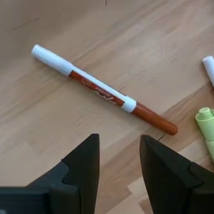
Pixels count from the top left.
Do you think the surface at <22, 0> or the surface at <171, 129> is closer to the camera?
That's the surface at <22, 0>.
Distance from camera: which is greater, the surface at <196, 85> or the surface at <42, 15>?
My answer is the surface at <196, 85>.
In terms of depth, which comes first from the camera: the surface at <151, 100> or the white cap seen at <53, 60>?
I'd say the white cap seen at <53, 60>.
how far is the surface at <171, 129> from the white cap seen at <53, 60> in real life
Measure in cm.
Roughly 11.6cm.
